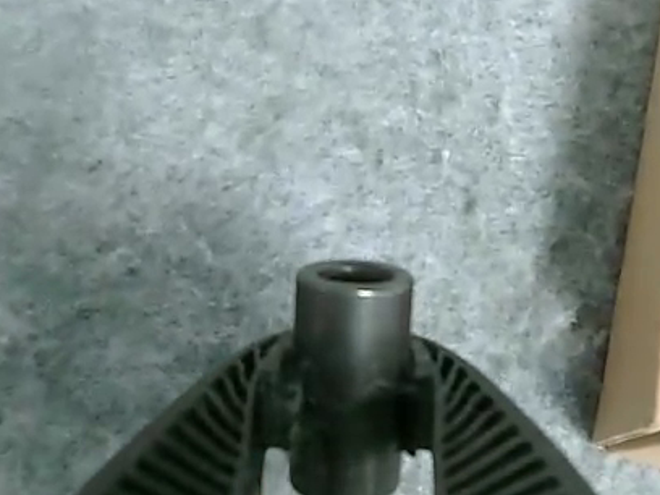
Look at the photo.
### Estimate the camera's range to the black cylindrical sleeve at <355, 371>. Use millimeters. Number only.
112

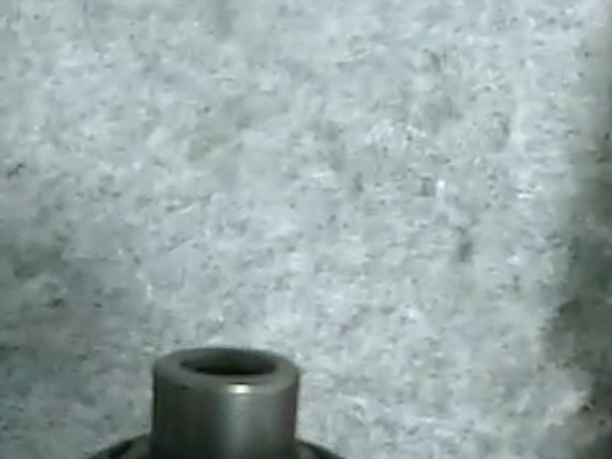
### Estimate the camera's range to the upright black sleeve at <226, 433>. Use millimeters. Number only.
108

